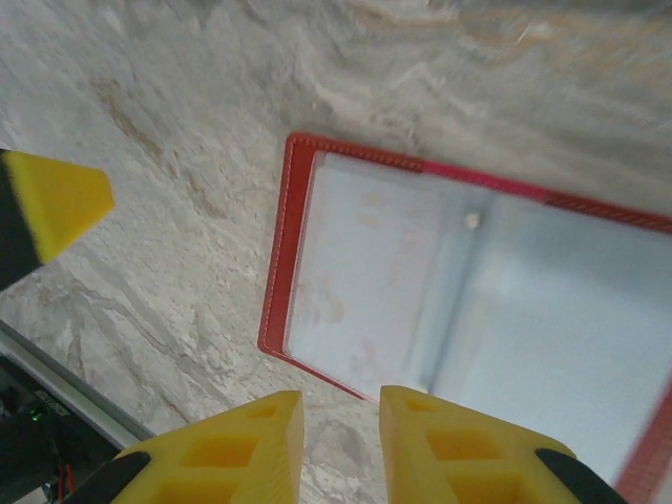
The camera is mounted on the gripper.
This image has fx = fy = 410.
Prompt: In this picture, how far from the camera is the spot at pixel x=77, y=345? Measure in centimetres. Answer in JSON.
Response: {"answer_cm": 30.9}

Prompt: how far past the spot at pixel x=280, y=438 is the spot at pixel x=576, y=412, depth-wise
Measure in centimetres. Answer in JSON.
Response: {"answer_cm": 6.4}

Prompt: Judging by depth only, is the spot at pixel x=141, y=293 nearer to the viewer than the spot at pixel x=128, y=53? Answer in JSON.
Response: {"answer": false}

